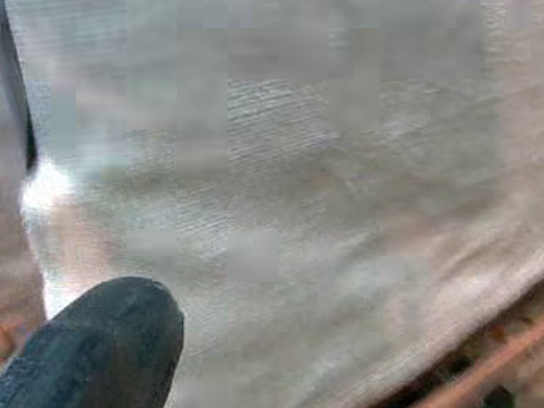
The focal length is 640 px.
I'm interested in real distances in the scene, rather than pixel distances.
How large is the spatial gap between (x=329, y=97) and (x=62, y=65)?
8.3 cm

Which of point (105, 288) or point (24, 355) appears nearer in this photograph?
point (24, 355)

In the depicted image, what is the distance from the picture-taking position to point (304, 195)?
217 mm

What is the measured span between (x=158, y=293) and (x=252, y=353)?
12.8 centimetres

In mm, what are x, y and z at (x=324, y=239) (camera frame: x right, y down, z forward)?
(19, 13, 228)

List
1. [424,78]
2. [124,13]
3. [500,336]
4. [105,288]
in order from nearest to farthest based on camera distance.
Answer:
1. [105,288]
2. [124,13]
3. [424,78]
4. [500,336]

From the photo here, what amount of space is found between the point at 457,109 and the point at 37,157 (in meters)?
0.159

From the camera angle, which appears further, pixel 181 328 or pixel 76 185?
pixel 76 185

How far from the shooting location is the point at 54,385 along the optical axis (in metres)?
0.066

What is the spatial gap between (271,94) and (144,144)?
42mm

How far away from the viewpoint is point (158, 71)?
6.93 inches

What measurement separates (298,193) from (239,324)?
0.048 metres

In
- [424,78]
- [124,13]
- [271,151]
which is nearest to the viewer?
[124,13]

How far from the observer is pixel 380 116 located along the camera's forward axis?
228mm

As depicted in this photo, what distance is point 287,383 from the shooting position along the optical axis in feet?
0.762

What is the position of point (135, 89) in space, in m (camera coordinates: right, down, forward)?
(-0.036, -0.030, 0.175)

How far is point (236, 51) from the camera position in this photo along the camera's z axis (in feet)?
0.614

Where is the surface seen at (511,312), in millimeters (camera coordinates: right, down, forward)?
(142, 64, 365)

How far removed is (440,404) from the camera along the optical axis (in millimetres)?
300

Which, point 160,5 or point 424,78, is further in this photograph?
point 424,78

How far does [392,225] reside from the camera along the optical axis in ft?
0.820

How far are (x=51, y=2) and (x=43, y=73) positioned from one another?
0.018 m

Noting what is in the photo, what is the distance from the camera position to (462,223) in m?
0.282
